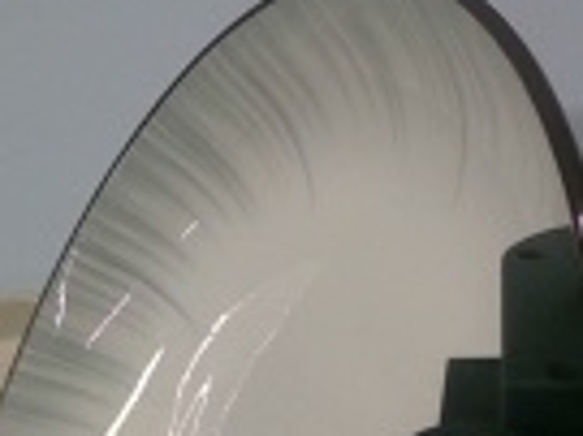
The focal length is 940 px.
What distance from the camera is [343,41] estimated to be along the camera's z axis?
0.179 m

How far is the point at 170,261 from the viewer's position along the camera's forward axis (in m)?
0.211

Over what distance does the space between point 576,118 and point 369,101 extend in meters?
0.064

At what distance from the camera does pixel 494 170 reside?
160 mm

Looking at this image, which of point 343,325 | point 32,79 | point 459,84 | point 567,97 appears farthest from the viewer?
point 32,79

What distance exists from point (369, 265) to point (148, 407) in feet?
0.200

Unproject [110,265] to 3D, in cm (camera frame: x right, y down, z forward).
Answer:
(-3.7, 1.0, 21.7)

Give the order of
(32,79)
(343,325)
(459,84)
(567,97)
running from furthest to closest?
(32,79) > (567,97) > (343,325) > (459,84)

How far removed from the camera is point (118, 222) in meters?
0.216

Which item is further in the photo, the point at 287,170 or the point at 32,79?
the point at 32,79

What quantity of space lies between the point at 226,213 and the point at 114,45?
0.202 m

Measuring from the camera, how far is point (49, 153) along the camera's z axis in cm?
36.5

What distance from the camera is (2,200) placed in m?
0.365

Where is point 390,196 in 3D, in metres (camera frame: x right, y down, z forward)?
(0.019, -0.004, 0.178)

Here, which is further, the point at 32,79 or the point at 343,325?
the point at 32,79

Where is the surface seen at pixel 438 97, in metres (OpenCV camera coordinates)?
(0.026, -0.021, 0.165)

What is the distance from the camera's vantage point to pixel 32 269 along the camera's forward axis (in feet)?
1.062

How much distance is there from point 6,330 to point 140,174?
0.358ft

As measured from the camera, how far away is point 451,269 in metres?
0.168

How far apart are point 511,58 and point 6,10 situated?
382 millimetres

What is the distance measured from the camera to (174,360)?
0.211 meters

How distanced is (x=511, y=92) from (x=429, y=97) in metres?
0.025

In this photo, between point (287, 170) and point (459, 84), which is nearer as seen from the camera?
point (459, 84)
